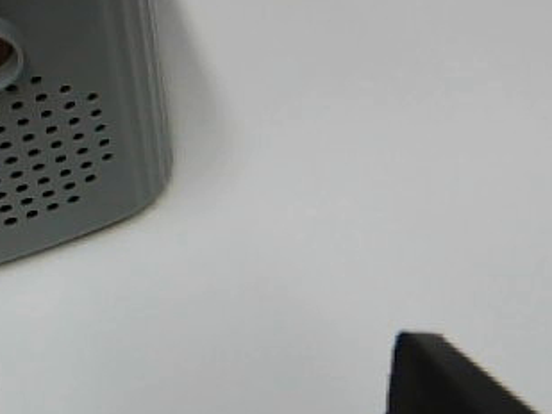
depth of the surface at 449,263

It's about 17.0 inches away.

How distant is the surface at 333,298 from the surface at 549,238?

Straight line: 4.3 inches.

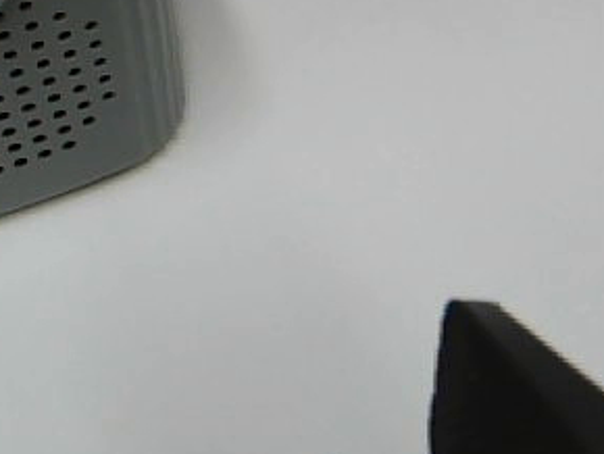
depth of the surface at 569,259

It's about 16.6 inches away.

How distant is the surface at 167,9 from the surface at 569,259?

Straight line: 7.3 inches.

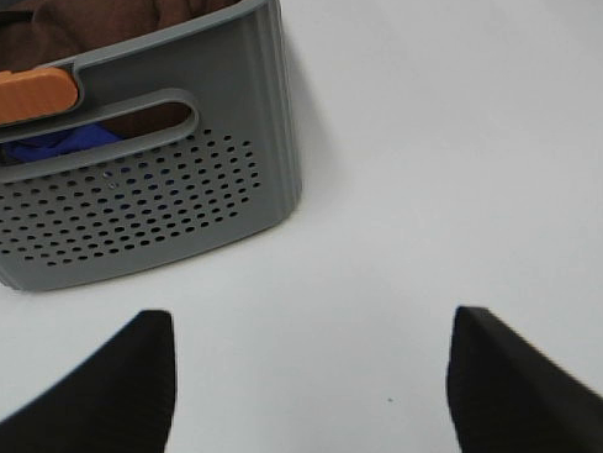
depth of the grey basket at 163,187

It's about 14.7 inches away.

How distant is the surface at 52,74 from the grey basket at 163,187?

Straight line: 4.2 inches.

